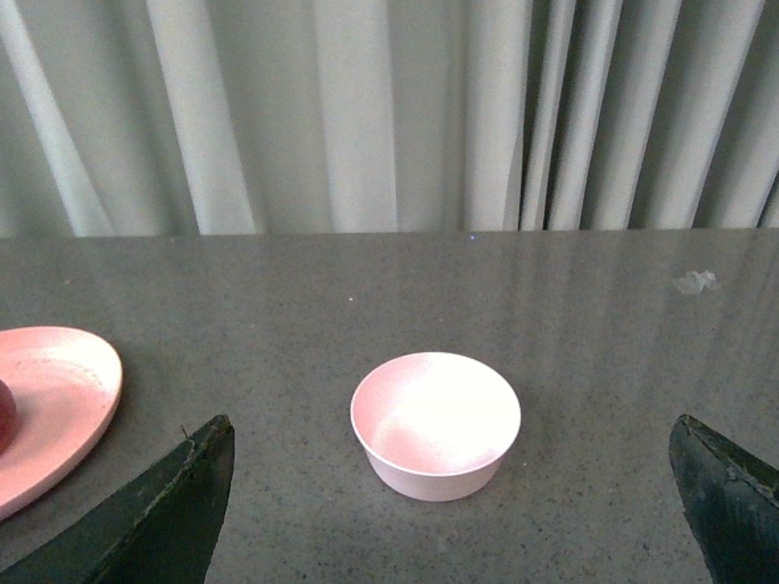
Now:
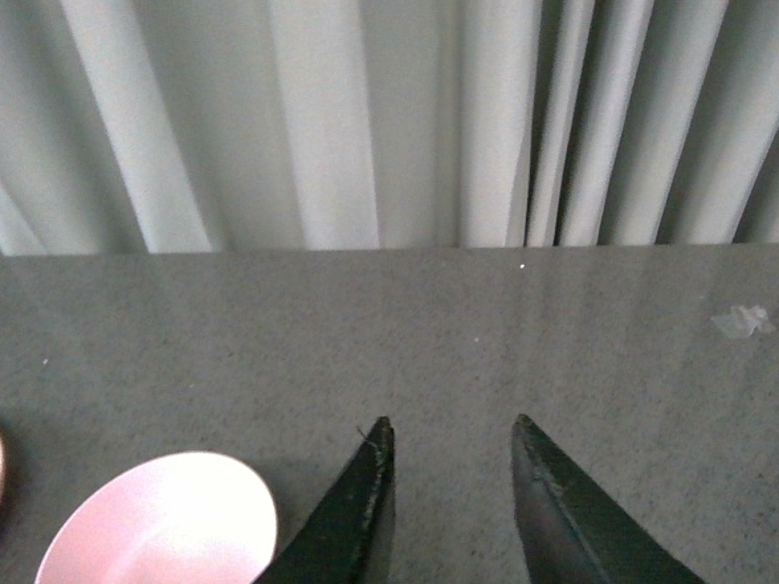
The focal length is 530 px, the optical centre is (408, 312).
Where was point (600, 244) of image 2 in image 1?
[582, 228]
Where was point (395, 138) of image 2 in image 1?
[412, 137]
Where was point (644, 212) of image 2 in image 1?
[617, 200]
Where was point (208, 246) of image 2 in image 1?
[253, 229]
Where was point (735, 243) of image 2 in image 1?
[694, 227]
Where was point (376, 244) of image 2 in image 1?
[395, 227]
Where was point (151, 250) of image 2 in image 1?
[204, 232]
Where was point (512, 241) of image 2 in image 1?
[508, 225]
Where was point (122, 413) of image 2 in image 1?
[200, 343]
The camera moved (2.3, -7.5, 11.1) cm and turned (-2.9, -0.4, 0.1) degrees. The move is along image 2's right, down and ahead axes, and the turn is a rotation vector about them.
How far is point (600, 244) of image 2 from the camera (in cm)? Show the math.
Same point in image 1: (582, 228)
Lens distortion: small
With the camera's turn undone = (582, 228) rotated by (2.9, 0.4, -0.1) degrees = (588, 200)
Disparity in y = 200 − 244 = -44 px
Pixels from centre = 200 − 312 = -112 px
Depth = (focal length × move down − pixels from centre × move ahead) / disparity = (530 × (-7.5) − (-112) × 11.1) / (-44) = (-3975 − (-1243.2)) / (-44) = -2731.8 / (-44) = 62.1 cm
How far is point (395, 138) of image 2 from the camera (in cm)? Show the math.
Same point in image 1: (412, 137)
Lens distortion: small
With the camera's turn undone = (412, 137) rotated by (2.9, 0.4, -0.1) degrees = (415, 107)
Disparity in y = 107 − 138 = -31 px
Pixels from centre = 107 − 312 = -205 px
Depth = (focal length × move down − pixels from centre × move ahead) / disparity = (530 × (-7.5) − (-205) × 11.1) / (-31) = (-3975 − (-2275.5)) / (-31) = -1699.5 / (-31) = 54.8 cm
